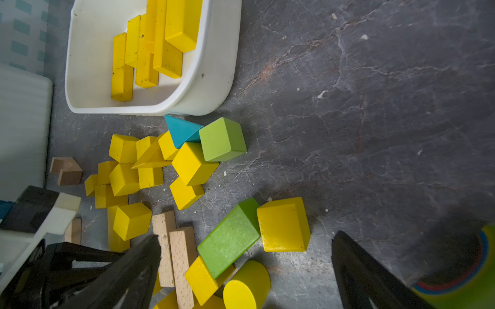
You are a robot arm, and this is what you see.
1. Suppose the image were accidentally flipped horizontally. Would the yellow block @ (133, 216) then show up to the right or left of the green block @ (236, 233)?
Right
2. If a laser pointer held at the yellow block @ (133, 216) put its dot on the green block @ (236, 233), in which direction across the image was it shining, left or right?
Right
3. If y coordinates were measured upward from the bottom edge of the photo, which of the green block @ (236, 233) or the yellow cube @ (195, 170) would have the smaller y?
The green block
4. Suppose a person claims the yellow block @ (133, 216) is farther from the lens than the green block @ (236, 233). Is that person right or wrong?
Right
